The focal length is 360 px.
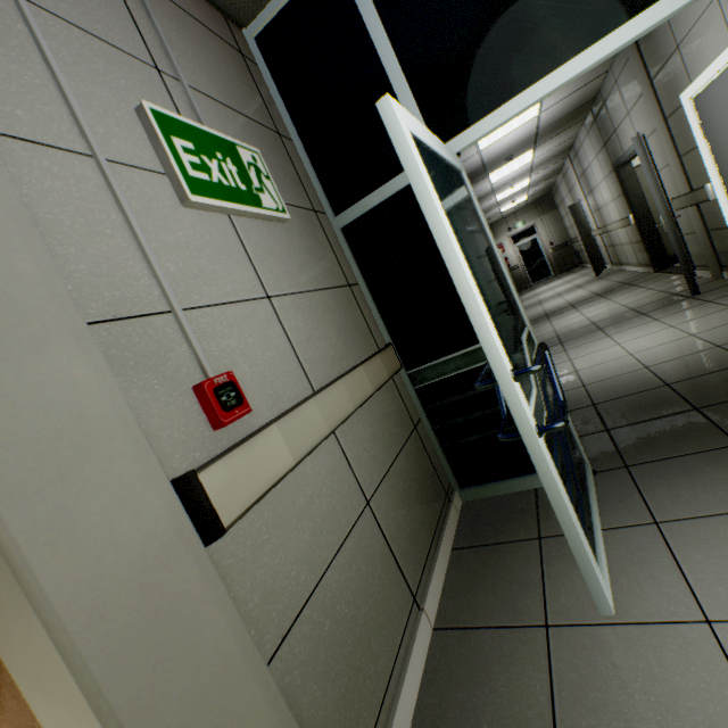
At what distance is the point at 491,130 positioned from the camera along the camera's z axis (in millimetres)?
1886

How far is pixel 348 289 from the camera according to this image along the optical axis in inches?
86.7

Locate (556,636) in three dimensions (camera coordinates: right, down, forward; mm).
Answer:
(716, 1012, 1352)

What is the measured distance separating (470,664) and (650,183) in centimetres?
532

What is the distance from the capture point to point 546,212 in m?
15.4

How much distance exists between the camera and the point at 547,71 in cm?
175

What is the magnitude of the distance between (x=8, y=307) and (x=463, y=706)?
176 cm

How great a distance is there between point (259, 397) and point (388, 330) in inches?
50.6

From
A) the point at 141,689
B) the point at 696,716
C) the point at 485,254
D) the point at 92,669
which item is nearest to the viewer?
the point at 92,669

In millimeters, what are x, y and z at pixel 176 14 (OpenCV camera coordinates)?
(-866, -1620, 1686)

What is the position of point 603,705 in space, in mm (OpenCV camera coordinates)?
(722, 1031, 1098)

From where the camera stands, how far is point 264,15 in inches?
84.7

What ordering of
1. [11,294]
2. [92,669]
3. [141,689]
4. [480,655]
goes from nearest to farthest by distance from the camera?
[92,669] < [141,689] < [11,294] < [480,655]

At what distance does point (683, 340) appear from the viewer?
11.1 feet

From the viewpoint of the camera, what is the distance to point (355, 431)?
170 centimetres

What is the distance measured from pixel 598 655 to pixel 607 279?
31.3 feet

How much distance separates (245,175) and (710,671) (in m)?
2.37

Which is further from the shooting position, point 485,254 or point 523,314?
point 523,314

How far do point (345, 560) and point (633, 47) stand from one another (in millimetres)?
6485

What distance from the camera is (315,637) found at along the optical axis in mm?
1104

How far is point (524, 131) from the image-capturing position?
632cm

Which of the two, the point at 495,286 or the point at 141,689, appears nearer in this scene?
the point at 141,689
